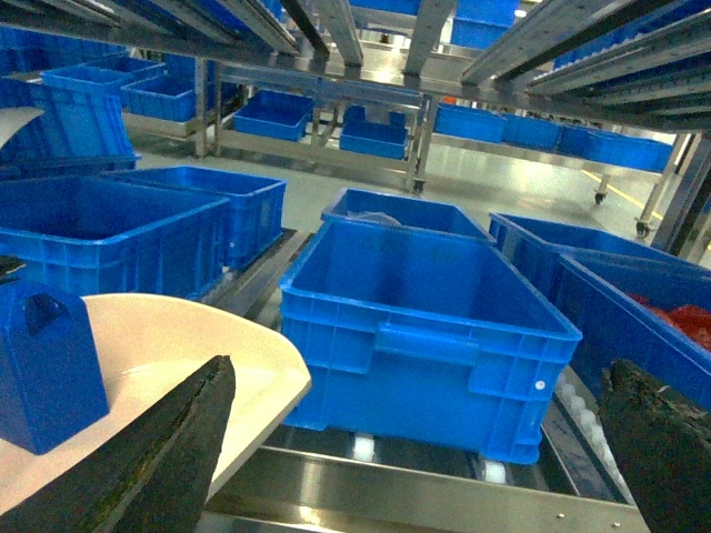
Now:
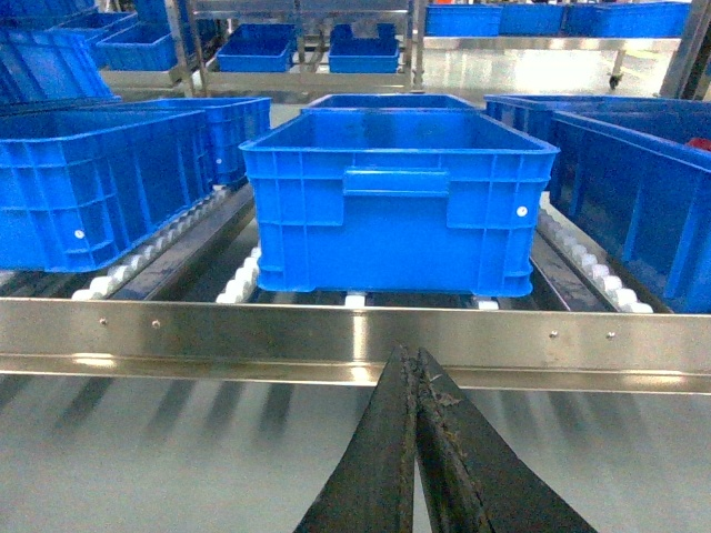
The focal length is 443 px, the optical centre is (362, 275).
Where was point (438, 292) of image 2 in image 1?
[447, 446]
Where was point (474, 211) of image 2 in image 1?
[496, 380]
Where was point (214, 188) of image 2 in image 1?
[223, 270]
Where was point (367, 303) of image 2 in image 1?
[375, 450]
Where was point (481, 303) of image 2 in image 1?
[489, 466]
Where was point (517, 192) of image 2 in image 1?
[538, 369]
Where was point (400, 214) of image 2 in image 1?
[424, 372]
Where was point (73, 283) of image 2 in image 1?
hidden
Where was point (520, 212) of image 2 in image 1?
[538, 386]
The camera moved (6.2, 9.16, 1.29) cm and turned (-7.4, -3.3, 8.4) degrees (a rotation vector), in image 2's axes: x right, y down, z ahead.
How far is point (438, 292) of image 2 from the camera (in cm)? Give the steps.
Same point in image 1: (447, 446)
Lens distortion: small
Corrected for the turn = (447, 446) rotated by (7.4, 3.3, -8.4) degrees = (489, 370)
Shift in y = 370 - 292 = 78 px
Pixels from centre = 370 - 275 = 95 px
Depth = (focal length · move down - pixels from centre · move ahead) / shift = (443 · 9.16 - 95 · 1.29) / 78 = (4057.88 - 122.55) / 78 = 3935.33 / 78 = 50.5 cm
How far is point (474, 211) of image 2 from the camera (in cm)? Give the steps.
Same point in image 1: (496, 380)
Lens distortion: small
Corrected for the turn = (496, 380) rotated by (7.4, 3.3, -8.4) degrees = (531, 300)
Shift in y = 300 - 211 = 89 px
Pixels from centre = 300 - 275 = 25 px
Depth = (focal length · move down - pixels from centre · move ahead) / shift = (443 · 9.16 - 25 · 1.29) / 89 = (4057.88 - 32.25) / 89 = 4025.63 / 89 = 45.2 cm
